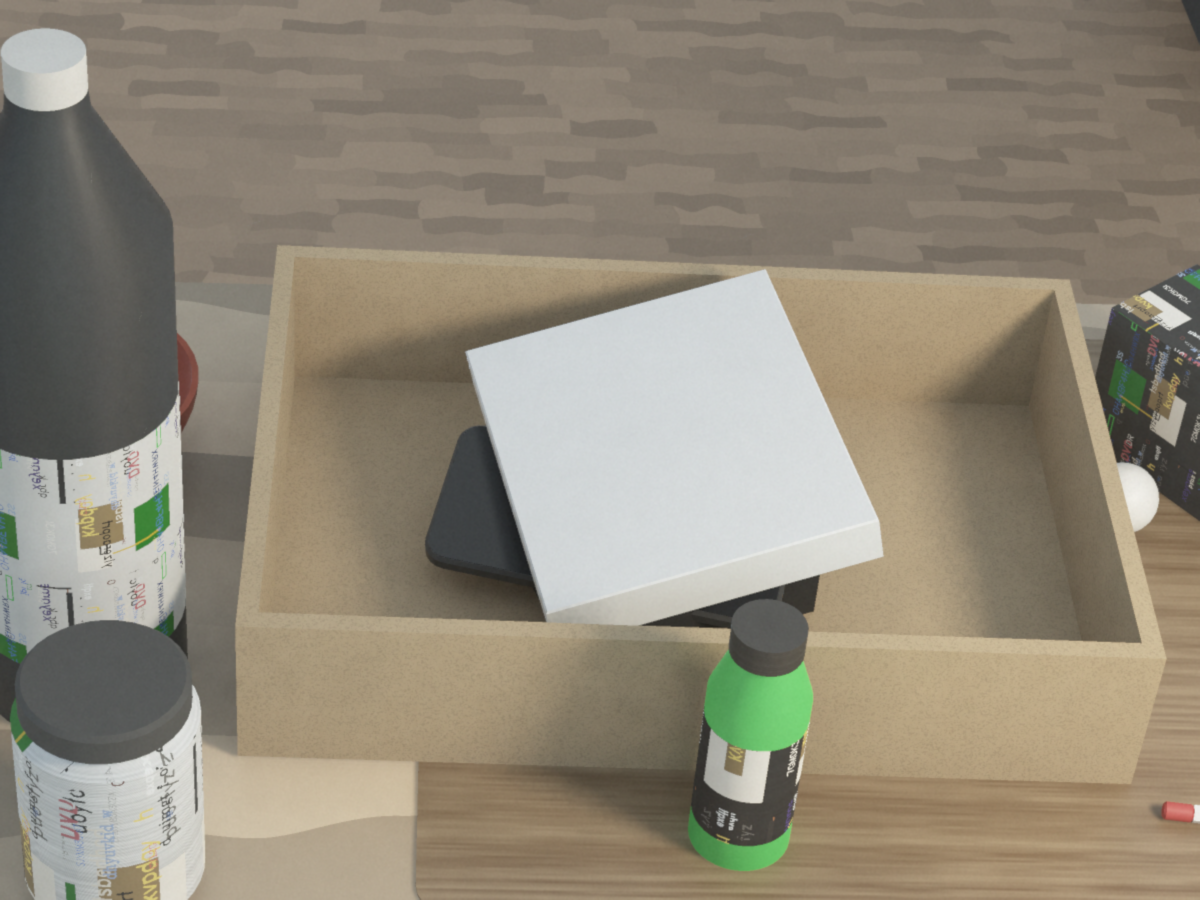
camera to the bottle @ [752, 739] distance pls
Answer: Its depth is about 108.4 cm.
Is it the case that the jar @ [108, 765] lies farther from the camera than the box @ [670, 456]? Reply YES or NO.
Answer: NO
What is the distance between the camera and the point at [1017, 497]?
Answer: The point at [1017, 497] sits about 132.1 cm away.
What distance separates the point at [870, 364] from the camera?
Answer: I'd say 135.6 cm.
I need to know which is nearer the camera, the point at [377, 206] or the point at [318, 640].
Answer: Looks like the point at [318, 640].
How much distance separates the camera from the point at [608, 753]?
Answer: Somewhere near 116.6 cm.
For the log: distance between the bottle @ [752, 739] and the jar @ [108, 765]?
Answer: It's about 24.8 cm.
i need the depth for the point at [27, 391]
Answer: Estimated at 104.2 cm.
